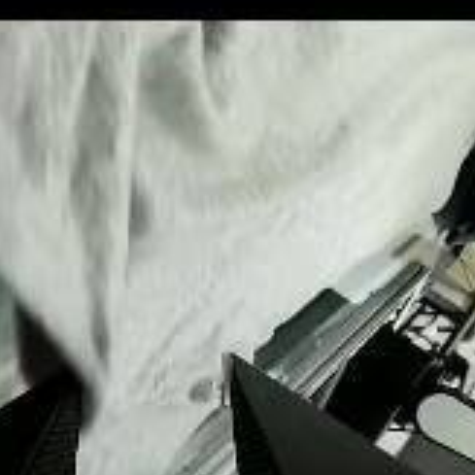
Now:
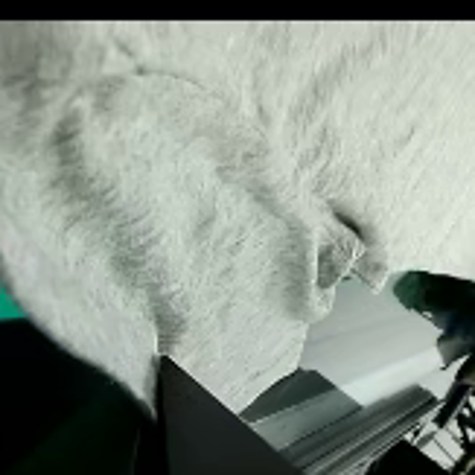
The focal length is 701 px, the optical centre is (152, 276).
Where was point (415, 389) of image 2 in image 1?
[392, 280]
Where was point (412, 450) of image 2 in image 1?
[391, 334]
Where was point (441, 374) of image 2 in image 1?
[423, 251]
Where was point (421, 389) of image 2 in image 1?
[401, 274]
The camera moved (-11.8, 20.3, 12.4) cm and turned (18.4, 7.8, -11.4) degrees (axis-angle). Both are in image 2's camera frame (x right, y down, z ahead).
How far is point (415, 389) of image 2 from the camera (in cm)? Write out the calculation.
In image 1: (392, 280)
Lens distortion: small
With the camera's turn undone = (392, 280) rotated by (-18.4, -7.8, 11.4) degrees = (273, 549)
Parallax in y = 549 - 389 = 160 px
Pixels from centre = 549 - 276 = 273 px
Depth = (focal length × move down - pixels from centre × move ahead) / parallax = (701 × 20.3 - 273 × 12.4) / 160 = (14230.3 - 3385.2) / 160 = 10845.1 / 160 = 67.8 cm
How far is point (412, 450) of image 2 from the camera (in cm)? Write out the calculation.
In image 1: (391, 334)
Lens distortion: small
With the camera's turn undone = (391, 334) rotated by (-18.4, -7.8, 11.4) degrees = (265, 609)
Parallax in y = 609 - 450 = 159 px
Pixels from centre = 609 - 276 = 333 px
Depth = (focal length × move down - pixels from centre × move ahead) / parallax = (701 × 20.3 - 333 × 12.4) / 159 = (14230.3 - 4129.2) / 159 = 10101.1 / 159 = 63.5 cm
